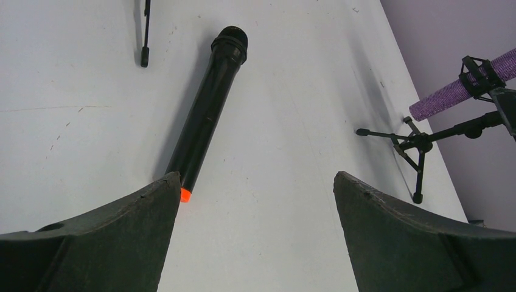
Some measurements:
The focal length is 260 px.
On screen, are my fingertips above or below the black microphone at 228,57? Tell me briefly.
The fingertips appear below the black microphone at 228,57 in the 2D image.
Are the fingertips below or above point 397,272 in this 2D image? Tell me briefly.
The fingertips appear above point 397,272 in the 2D image.
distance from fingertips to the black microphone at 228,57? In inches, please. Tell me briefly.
About 9.2 in straight-line.
